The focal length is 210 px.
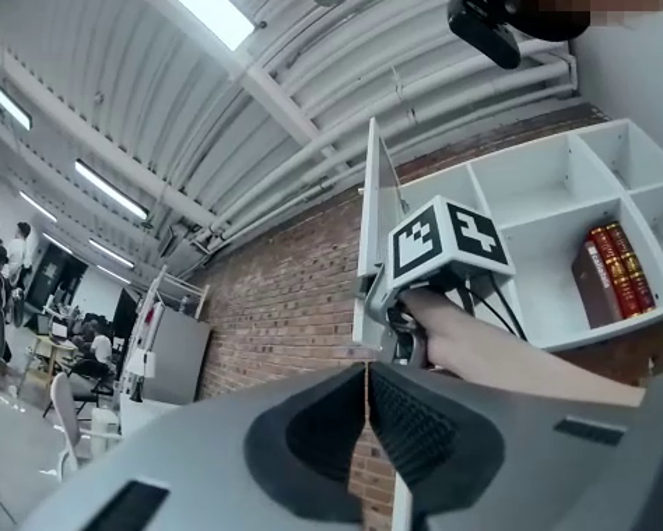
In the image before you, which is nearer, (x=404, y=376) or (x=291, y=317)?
(x=404, y=376)

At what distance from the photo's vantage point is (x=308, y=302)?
1.323 m

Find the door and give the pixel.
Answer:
(369, 221)

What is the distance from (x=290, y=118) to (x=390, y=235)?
161.5 cm

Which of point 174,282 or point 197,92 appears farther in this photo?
point 174,282

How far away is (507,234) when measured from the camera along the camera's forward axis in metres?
0.463

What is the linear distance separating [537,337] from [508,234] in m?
0.339

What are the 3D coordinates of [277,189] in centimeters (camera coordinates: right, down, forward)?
(-48.4, -66.5, 179.6)

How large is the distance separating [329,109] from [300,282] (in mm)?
1384

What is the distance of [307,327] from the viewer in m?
1.224

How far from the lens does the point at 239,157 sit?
2.008 metres

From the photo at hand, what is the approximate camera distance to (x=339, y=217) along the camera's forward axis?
1.559 metres

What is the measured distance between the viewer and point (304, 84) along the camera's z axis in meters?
1.309

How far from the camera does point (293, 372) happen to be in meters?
1.127

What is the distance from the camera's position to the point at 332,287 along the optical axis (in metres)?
1.248

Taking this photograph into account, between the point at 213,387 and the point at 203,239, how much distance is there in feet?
6.279

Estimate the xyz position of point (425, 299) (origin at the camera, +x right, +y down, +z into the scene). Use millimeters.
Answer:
(81, 31, 171)

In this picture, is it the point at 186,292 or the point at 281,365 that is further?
the point at 186,292
